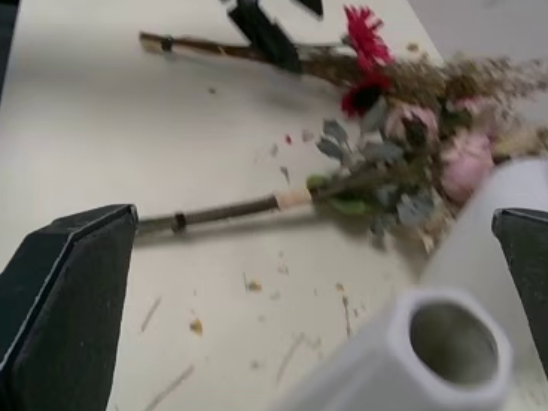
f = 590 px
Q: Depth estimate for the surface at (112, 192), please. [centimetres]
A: Somewhere near 37.5 cm.
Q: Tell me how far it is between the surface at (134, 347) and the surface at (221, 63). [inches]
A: 10.4 in or so.
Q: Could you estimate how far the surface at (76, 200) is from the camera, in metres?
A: Around 0.364 m.
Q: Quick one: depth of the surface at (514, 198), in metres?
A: Close to 0.299 m.
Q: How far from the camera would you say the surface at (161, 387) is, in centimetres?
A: Around 30.5 cm.
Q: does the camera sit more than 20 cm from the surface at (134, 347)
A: yes
